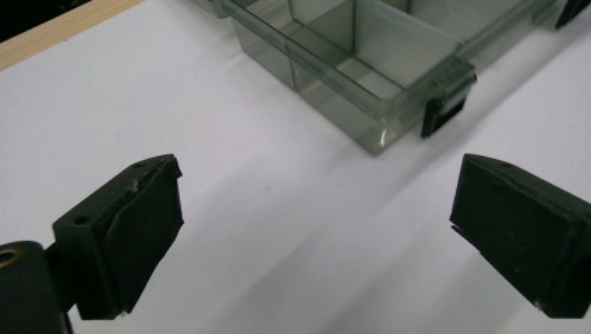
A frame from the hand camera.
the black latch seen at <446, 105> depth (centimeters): 13.2
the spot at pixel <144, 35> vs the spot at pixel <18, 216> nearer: spot at pixel <18, 216>
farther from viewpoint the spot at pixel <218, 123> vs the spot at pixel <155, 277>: spot at pixel <218, 123>
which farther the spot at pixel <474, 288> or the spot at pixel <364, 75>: spot at pixel <364, 75>
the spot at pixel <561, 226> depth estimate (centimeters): 6.1
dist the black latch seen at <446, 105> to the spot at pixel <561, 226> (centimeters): 8.2
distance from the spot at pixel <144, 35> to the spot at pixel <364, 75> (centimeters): 17.9
